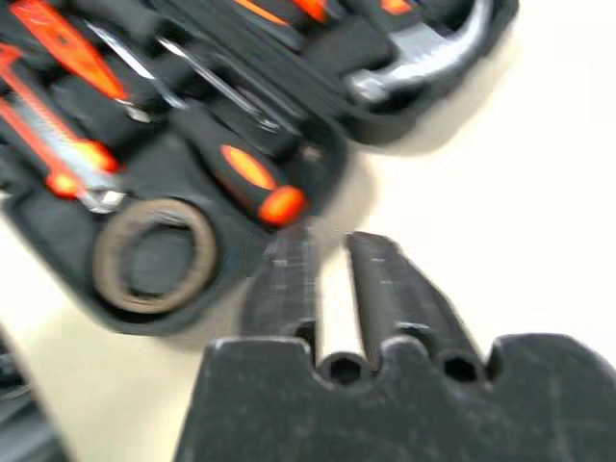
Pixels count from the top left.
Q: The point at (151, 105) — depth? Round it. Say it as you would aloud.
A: twenty-one centimetres
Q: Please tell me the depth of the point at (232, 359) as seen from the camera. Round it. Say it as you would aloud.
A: six centimetres
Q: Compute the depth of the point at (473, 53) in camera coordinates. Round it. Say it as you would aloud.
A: twenty-one centimetres
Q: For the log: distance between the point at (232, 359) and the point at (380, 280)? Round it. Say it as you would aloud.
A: four centimetres
